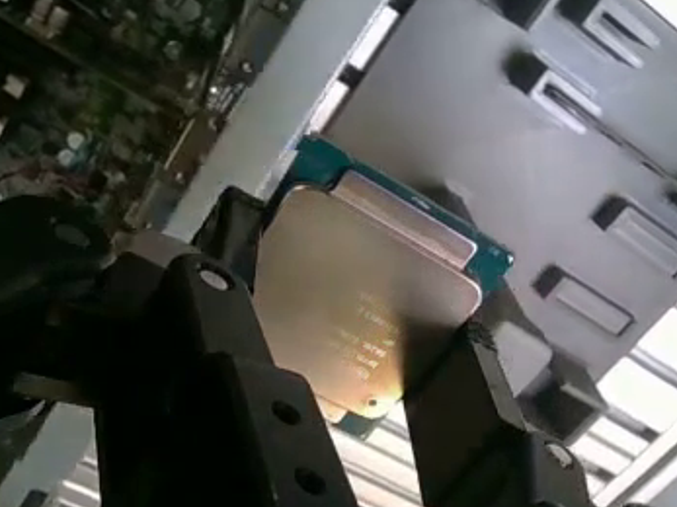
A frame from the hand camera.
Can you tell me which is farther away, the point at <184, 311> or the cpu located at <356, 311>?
cpu located at <356, 311>
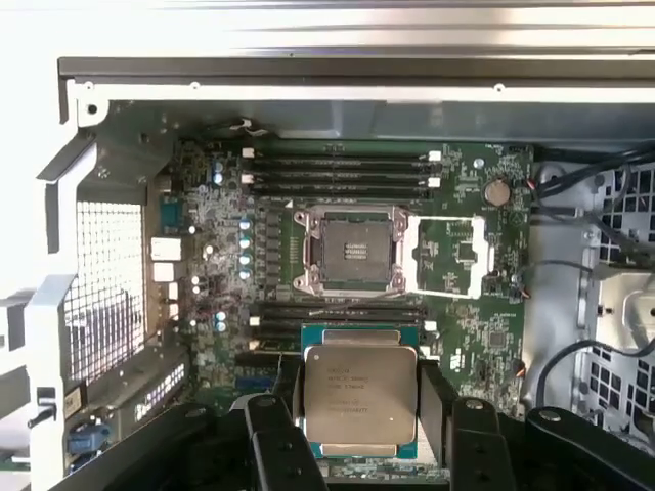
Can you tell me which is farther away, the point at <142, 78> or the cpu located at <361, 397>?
point at <142, 78>
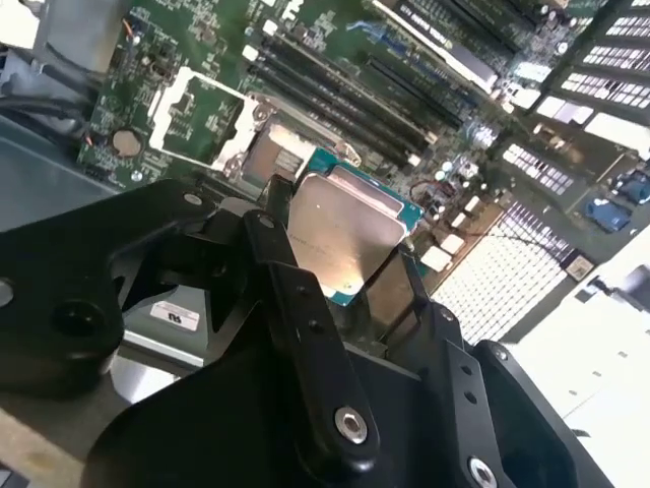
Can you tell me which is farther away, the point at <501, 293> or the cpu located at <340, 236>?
point at <501, 293>
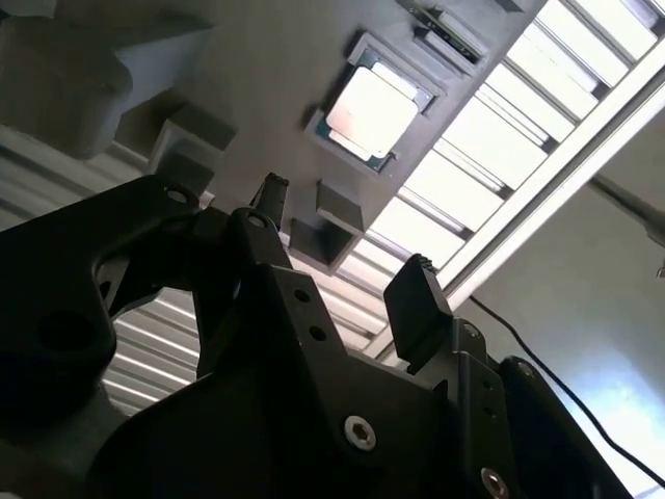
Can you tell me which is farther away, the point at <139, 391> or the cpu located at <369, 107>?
point at <139, 391>
